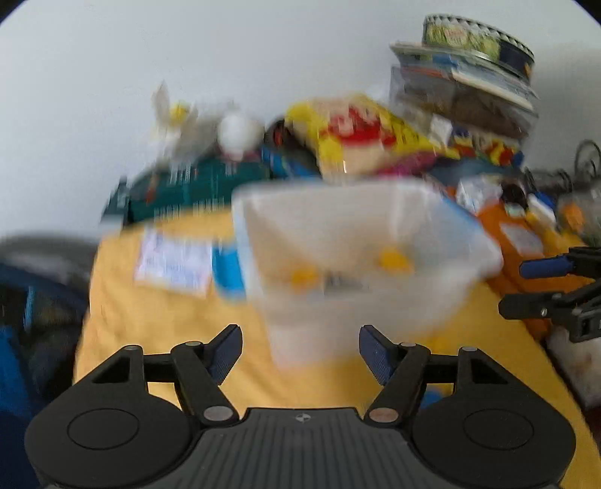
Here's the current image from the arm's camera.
Measure the straight-line distance from the printed paper at (x=173, y=263) to the yellow cloth at (x=158, y=331).
1. 10.6 cm
2. 5.5 cm

1.

Find the real distance, not the image one, between the translucent plastic bin at (x=357, y=226) and the teal box at (x=195, y=184).
1. 19.0 cm
2. 13.1 cm
3. 39.8 cm
4. 27.5 cm

4.

What's the length of the vector from the point at (x=398, y=172) to the point at (x=465, y=174)?
1. 16.6 cm
2. 27.3 cm

1.

Checking: how far is the point at (x=385, y=131) from the point at (x=425, y=307)?
1. 31.2 cm
2. 54.0 cm

1.

